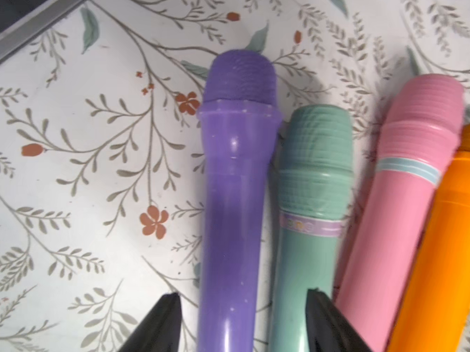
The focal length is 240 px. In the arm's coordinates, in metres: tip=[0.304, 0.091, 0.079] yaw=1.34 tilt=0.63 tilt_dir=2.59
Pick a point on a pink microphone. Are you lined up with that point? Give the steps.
Pink microphone: at (418, 145)
Where the gripper would land, going straight down: (228, 282)
Gap right in the picture ~ 0.124 m
Gap up in the picture ~ 0.072 m
Picture right, in the arm's axes = (cos(yaw), sin(yaw)) = (cos(1.34), sin(1.34)) = (0.229, 0.973)
Picture up, in the arm's axes = (-sin(yaw), cos(yaw)) = (-0.973, 0.229)
Move = gap right * picture right + gap up * picture up = 0.124 * (0.229, 0.973) + 0.072 * (-0.973, 0.229) = (-0.042, 0.137) m
Goal = tip + move = (0.304, 0.091) + (-0.042, 0.137) = (0.262, 0.228) m
Distance to move = sqrt((-0.042)**2 + 0.137**2) = 0.143 m
Lined up (within 0.02 m)? 0.143 >= 0.02, so no
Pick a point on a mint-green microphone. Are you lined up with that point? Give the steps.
Mint-green microphone: at (317, 155)
Where the gripper would land, going straight down: (228, 282)
Gap right in the picture ~ 0.049 m
Gap up in the picture ~ 0.063 m
Picture right, in the arm's axes = (cos(yaw), sin(yaw)) = (cos(1.34), sin(1.34)) = (0.229, 0.973)
Picture up, in the arm's axes = (-sin(yaw), cos(yaw)) = (-0.973, 0.229)
Move = gap right * picture right + gap up * picture up = 0.049 * (0.229, 0.973) + 0.063 * (-0.973, 0.229) = (-0.050, 0.062) m
Goal = tip + move = (0.304, 0.091) + (-0.050, 0.062) = (0.254, 0.153) m
Distance to move = sqrt((-0.050)**2 + 0.062**2) = 0.080 m
Lined up (within 0.02 m)? 0.080 >= 0.02, so no
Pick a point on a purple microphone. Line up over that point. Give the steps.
Purple microphone: at (239, 115)
Where the gripper would land, going straight down: (228, 282)
Gap right in the picture ~ 0.002 m
Gap up in the picture ~ 0.078 m
Picture right, in the arm's axes = (cos(yaw), sin(yaw)) = (cos(1.34), sin(1.34)) = (0.229, 0.973)
Picture up, in the arm's axes = (-sin(yaw), cos(yaw)) = (-0.973, 0.229)
Move = gap right * picture right + gap up * picture up = 0.002 * (0.229, 0.973) + 0.078 * (-0.973, 0.229) = (-0.075, 0.020) m
Goal = tip + move = (0.304, 0.091) + (-0.075, 0.020) = (0.229, 0.111) m
Distance to move = sqrt((-0.075)**2 + 0.020**2) = 0.078 m
Already lined up (within 0.02 m)? 0.078 >= 0.02, so no
